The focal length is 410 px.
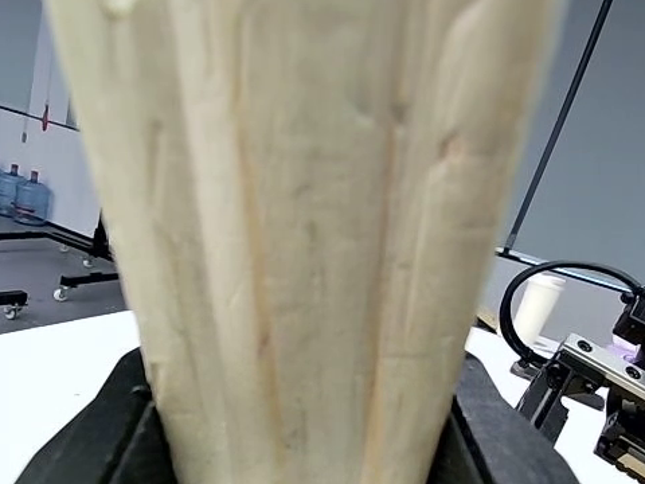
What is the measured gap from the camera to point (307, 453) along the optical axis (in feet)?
0.193

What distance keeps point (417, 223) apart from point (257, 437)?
0.039m

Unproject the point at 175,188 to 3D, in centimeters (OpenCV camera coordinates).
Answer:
(-1.9, -0.7, 5.5)

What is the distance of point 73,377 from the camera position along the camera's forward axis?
0.356 m

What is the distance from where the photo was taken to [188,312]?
5.7 centimetres

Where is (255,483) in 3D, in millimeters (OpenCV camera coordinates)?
(-11, 39, 61)

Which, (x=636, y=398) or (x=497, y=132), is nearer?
(x=497, y=132)

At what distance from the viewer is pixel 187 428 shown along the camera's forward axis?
0.059 meters

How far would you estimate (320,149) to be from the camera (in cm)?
5.3

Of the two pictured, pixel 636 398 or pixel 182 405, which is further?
pixel 636 398

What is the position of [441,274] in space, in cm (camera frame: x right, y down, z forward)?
(1.7, 0.5, 5.8)

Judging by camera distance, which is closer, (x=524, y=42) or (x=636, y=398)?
(x=524, y=42)

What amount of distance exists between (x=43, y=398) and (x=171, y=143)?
36.2cm

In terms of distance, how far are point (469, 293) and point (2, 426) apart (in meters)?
0.350

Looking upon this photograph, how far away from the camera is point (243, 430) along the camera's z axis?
58 mm

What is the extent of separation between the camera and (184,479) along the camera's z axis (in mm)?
63

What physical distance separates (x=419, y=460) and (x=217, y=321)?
38mm

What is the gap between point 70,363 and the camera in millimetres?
375

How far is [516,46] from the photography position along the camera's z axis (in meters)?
0.052

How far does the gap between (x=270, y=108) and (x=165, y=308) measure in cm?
3.1

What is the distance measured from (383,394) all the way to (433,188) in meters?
0.030
